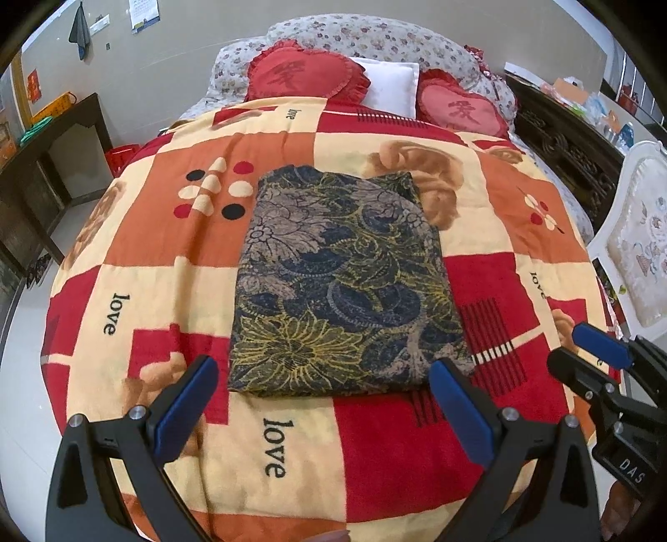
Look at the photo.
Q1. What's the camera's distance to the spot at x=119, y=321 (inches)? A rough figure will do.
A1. 9 inches

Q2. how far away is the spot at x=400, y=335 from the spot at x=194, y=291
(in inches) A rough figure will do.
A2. 8 inches

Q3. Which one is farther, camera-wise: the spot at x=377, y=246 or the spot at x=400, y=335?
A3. the spot at x=377, y=246

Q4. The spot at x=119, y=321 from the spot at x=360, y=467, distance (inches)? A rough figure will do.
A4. 11 inches

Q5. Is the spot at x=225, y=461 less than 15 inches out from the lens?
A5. yes

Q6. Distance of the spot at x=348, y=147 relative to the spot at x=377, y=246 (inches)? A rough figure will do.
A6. 8 inches

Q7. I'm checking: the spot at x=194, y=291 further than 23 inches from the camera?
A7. no

